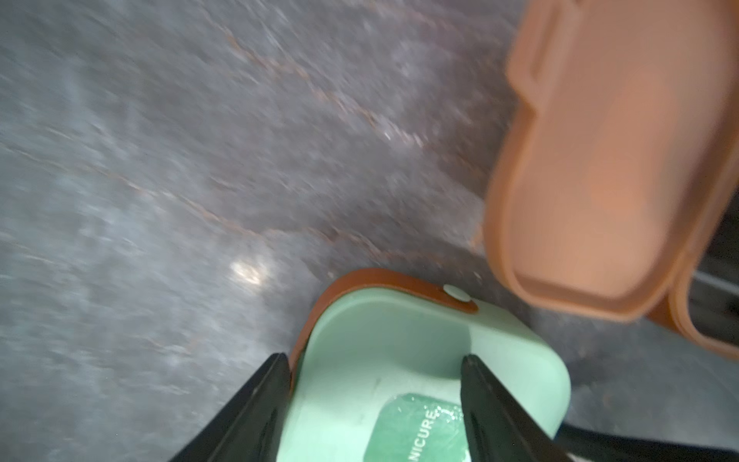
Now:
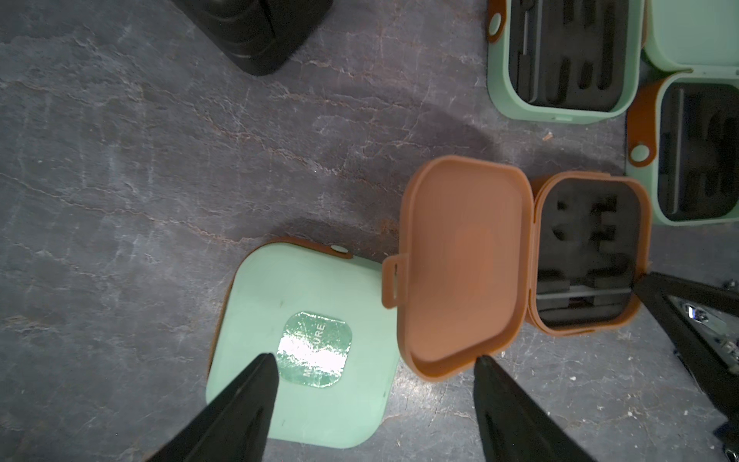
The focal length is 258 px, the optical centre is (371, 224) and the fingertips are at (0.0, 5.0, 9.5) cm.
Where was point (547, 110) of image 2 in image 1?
out of view
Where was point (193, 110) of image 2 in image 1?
[201, 11]
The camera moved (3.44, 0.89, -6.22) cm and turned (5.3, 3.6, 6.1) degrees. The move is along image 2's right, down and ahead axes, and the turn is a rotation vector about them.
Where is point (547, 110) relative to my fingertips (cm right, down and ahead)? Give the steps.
Match in image 1: out of view, so can't triangulate
Estimated depth ≈ 17.3 cm
Right of the camera ≈ 11.8 cm
Down from the camera ≈ -7.2 cm
Offset = (right, down, depth) − fingertips = (11.8, -7.2, 17.3) − (0.0, 5.0, 9.5) = (11.8, -12.2, 7.8) cm
Is that point where the fingertips would close? no
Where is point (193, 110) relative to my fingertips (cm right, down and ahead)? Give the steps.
Match in image 1: (201, 11)
Lens distortion: small
Without the rotation = (201, 11) rotated by (-5.3, -3.6, -6.1) degrees = (169, 59)
Shift in y = 59 − 110 = -51 px
Pixels from centre = 59 − 224 = -165 px
Depth = (focal length × move down − pixels from centre × move ahead) / shift = (258 × 0.89 − (-165) × (-6.22)) / (-51) = (229.62 − 1026.3) / (-51) = -796.68 / (-51) = 15.6 cm
Right of the camera ≈ -10.8 cm
Down from the camera ≈ -6.5 cm
Offset = (right, down, depth) − fingertips = (-10.8, -6.5, 15.6) − (0.0, 5.0, 9.5) = (-10.8, -11.5, 6.1) cm
Is that point where the fingertips would close? no
